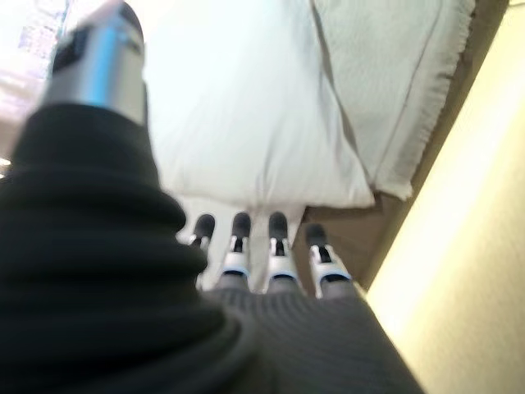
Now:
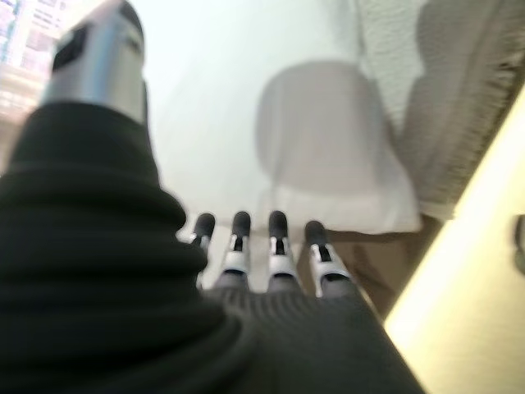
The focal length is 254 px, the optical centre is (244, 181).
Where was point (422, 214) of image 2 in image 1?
[383, 193]
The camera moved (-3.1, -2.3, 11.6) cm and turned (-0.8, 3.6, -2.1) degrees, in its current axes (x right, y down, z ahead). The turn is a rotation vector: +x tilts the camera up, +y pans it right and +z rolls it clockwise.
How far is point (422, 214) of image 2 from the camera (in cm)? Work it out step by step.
In image 1: (383, 193)
Lens distortion: too large to triangulate
Depth ≈ 37.1 cm
